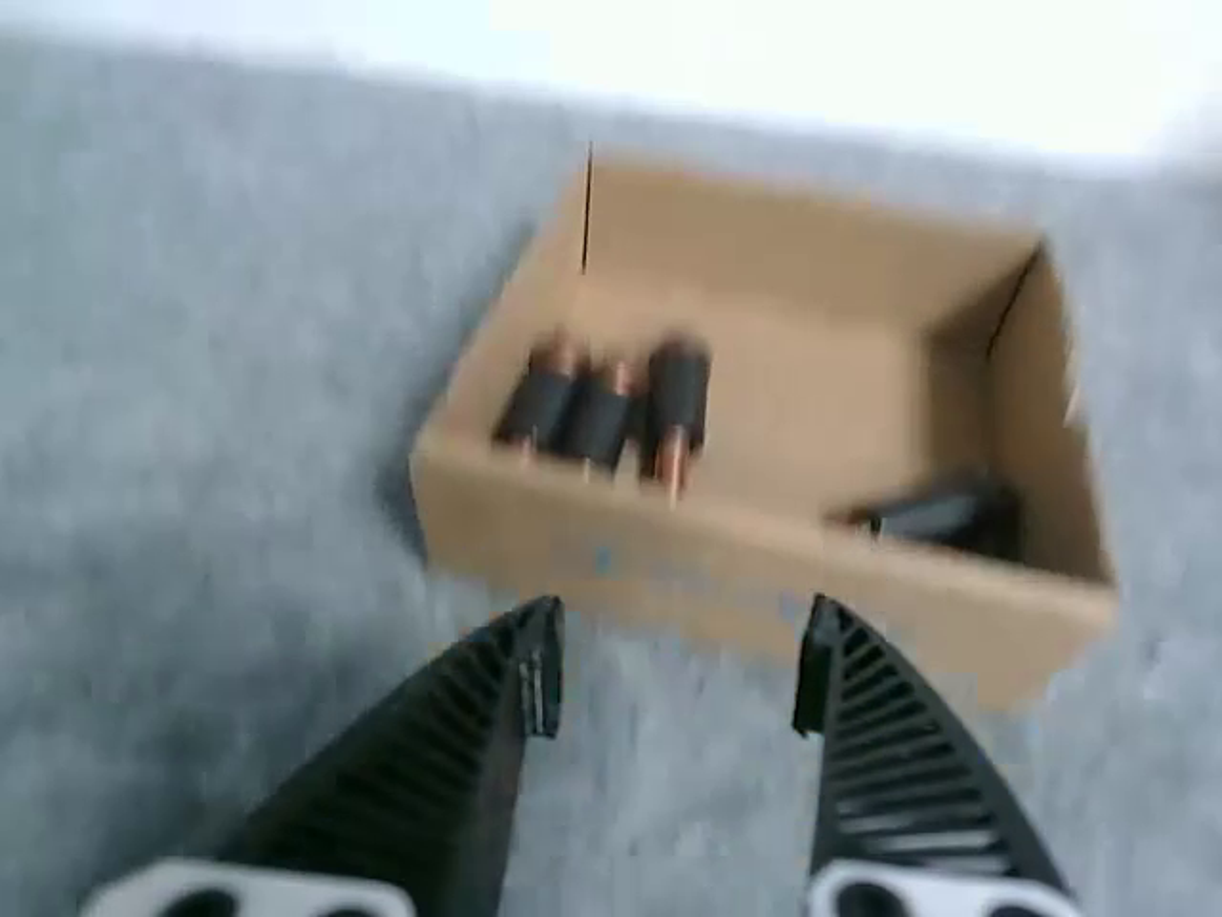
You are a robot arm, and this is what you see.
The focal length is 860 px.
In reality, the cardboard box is 15.2 cm wide.
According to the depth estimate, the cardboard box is 30.0 cm from the camera.
